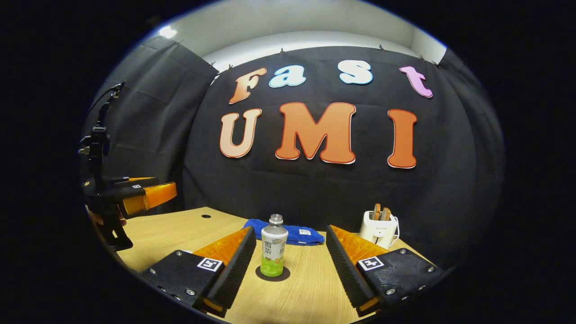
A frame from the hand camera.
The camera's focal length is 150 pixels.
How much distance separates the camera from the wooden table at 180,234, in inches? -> 14.5 in
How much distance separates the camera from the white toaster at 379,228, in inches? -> 12.7 in
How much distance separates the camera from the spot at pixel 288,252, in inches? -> 15.9 in
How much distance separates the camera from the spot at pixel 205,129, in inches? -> 33.3 in
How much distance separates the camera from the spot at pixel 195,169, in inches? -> 32.3 in
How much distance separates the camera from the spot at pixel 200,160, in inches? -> 32.1 in
